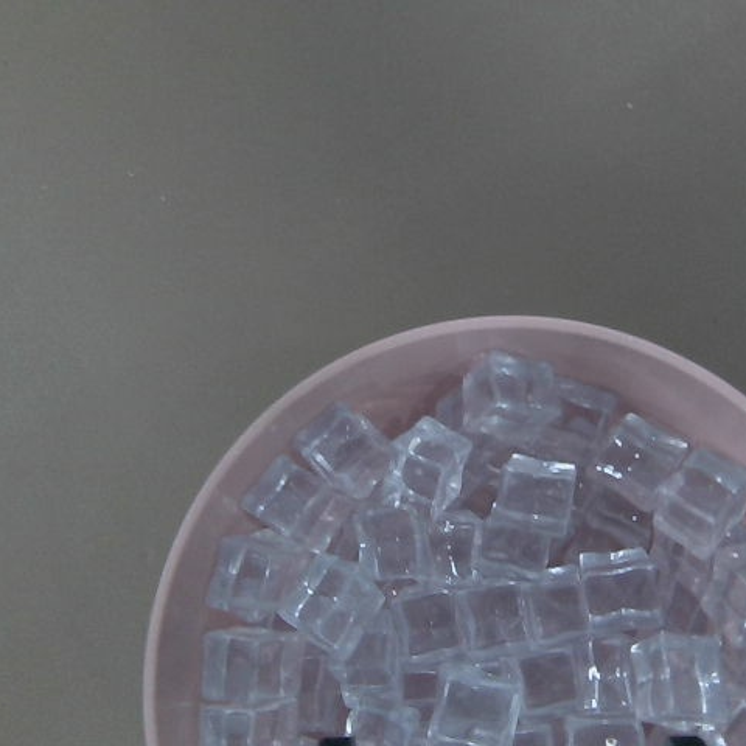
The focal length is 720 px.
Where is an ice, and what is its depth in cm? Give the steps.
Position in the image: (681, 695)
Opposite edges: (635, 684), (721, 677)
Size in pixels = √((721 − 635)² + (684 − 677)²) = 86 px
Physical size ≈ 2.7 cm
Distance from the camera = focal length × physical size / size in pixels = 720 × 2.7 / 86 = 22.6 cm
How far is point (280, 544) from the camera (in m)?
0.23
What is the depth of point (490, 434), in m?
0.23
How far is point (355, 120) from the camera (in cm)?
31.8
